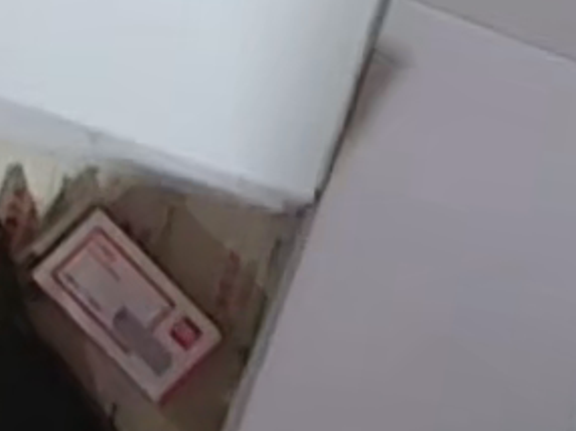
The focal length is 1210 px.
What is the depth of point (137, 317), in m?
0.465
